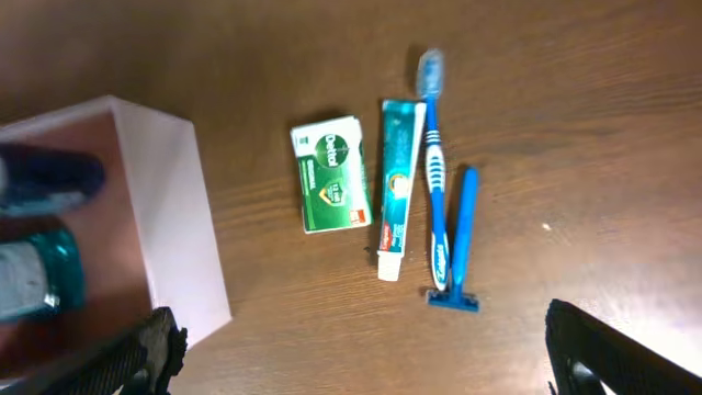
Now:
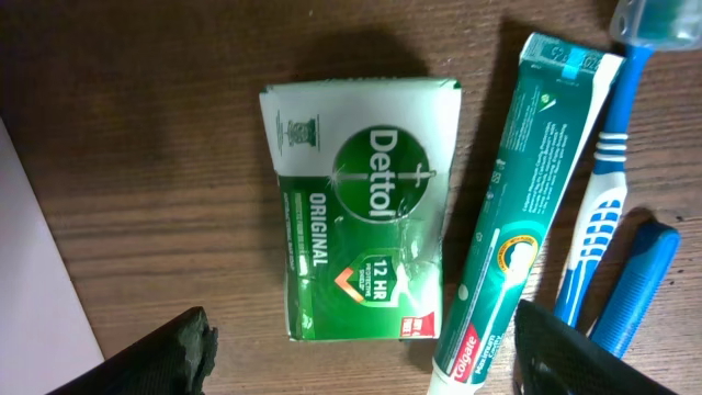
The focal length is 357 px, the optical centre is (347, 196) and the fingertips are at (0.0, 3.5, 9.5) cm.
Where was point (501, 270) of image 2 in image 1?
[391, 191]
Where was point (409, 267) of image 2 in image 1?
[346, 185]
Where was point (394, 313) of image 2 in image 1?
[344, 208]
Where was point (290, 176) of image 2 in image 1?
[300, 155]
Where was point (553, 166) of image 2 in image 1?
[405, 146]
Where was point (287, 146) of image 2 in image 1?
[299, 145]
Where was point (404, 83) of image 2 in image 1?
[335, 119]
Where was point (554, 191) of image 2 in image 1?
[408, 155]
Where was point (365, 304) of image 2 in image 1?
[332, 205]
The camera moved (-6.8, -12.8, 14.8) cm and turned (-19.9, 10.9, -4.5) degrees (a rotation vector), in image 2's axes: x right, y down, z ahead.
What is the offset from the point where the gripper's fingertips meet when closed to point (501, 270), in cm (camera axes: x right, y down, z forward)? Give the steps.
Match in image 1: (391, 191)
Lens distortion: small
Without the rotation = (391, 191) rotated by (19.9, -10.9, 4.5) degrees = (328, 62)
Parallax in y = 62 - 270 = -208 px
Pixels from centre = 62 - 196 = -134 px
Depth = (focal length * move down - pixels from centre * move ahead) / parallax = (357 * (-12.8) - (-134) * 14.8) / (-208) = (-4569.6 - (-1983.2)) / (-208) = -2586.4 / (-208) = 12.4 cm
Right of the camera = (x - centre x) * depth / focal length = (501 - 347) * 12.4 / 357 = 5.3 cm
Down from the camera = (y - centre y) * depth / focal length = (270 - 196) * 12.4 / 357 = 2.6 cm
Offset = (right, down, depth) - fingertips = (5.3, 2.6, 12.4) - (0.0, 3.5, 9.5) = (5.3, -0.9, 2.9) cm
Between the fingers? no
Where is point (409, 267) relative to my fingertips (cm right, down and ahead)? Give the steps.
Match in image 1: (346, 185)
Lens distortion: small
Without the rotation = (346, 185) rotated by (19.9, -10.9, 4.5) degrees = (280, 49)
Parallax in y = 49 - 267 = -218 px
Pixels from centre = 49 - 196 = -147 px
Depth = (focal length * move down - pixels from centre * move ahead) / parallax = (357 * (-12.8) - (-147) * 14.8) / (-218) = (-4569.6 - (-2175.6)) / (-218) = -2394 / (-218) = 11.0 cm
Right of the camera = (x - centre x) * depth / focal length = (409 - 347) * 11.0 / 357 = 1.9 cm
Down from the camera = (y - centre y) * depth / focal length = (267 - 196) * 11.0 / 357 = 2.2 cm
Offset = (right, down, depth) - fingertips = (1.9, 2.2, 11.0) - (0.0, 3.5, 9.5) = (1.9, -1.3, 1.5) cm
Between the fingers? no
